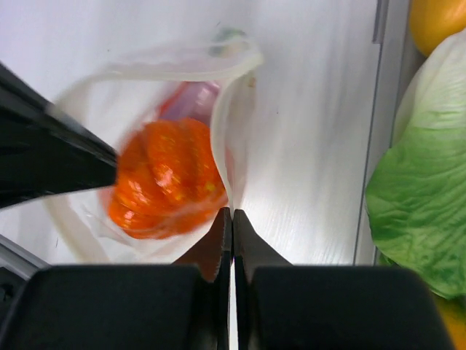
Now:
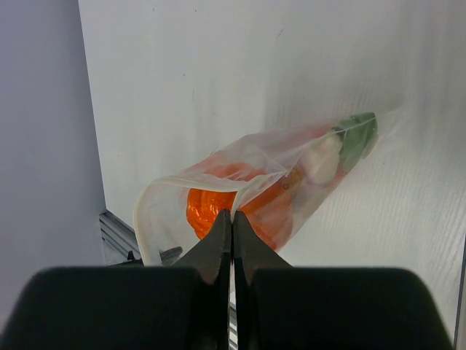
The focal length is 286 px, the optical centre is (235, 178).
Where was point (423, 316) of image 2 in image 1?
on the gripper
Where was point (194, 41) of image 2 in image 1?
[126, 17]
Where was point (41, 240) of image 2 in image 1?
out of view
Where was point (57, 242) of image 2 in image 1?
out of view
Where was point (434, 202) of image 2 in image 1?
[331, 178]
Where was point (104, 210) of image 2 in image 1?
out of view
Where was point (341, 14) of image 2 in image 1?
[271, 17]
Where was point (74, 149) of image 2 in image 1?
out of view
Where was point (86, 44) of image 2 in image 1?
out of view
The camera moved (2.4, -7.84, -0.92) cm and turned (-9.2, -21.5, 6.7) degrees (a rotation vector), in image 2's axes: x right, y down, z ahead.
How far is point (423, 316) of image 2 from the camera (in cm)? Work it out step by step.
Match in image 1: it moves with the camera, so can't triangulate
Estimated depth: about 3.1 cm
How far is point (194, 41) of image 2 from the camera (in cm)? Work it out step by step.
Match in image 1: (126, 17)
Lens distortion: small
With the camera's turn undone = (126, 17) rotated by (9.2, 21.5, -6.7) degrees = (212, -25)
Shift in y = -25 - 41 = -66 px
Pixels from centre = -25 - 178 = -203 px
Depth = (focal length * move down - pixels from centre * move ahead) / shift = (286 * (-7.84) - (-203) * (-0.92)) / (-66) = (-2242.24 - 186.76) / (-66) = -2429 / (-66) = 36.8 cm
